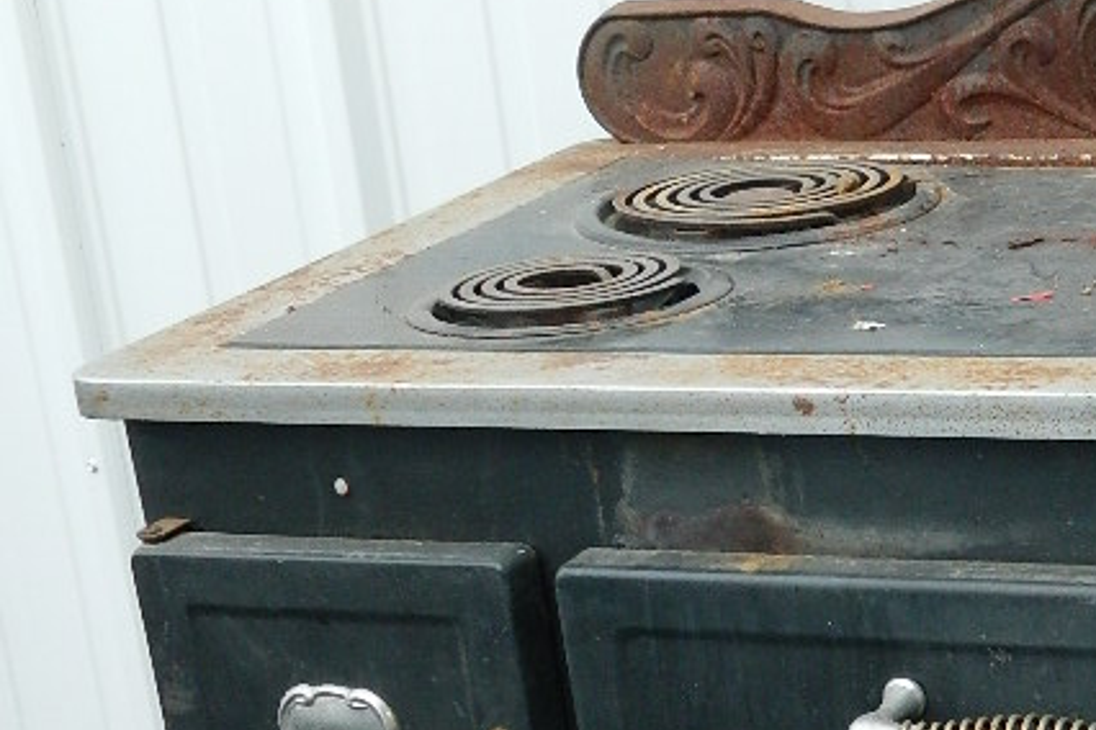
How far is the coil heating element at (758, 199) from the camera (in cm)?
199.1
